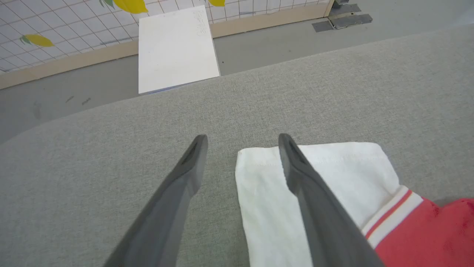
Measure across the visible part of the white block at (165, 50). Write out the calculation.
Real span ≈ 22.1 cm
Edge pixels: (139, 56), (212, 40)
Apparent span = √((212 − 139)² + (56 − 40)²) = 75 px
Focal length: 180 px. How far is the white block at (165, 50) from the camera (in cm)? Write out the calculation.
Depth = focal length × real span / apparent span = 180 × 22.1 / 75 = 53.0 cm
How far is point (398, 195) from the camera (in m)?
0.15
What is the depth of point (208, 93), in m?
0.21
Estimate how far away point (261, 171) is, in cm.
16.6
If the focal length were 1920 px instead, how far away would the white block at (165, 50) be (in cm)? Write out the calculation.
Depth = focal length × real span / apparent span = 1920 × 22.1 / 75 = 565.8 cm
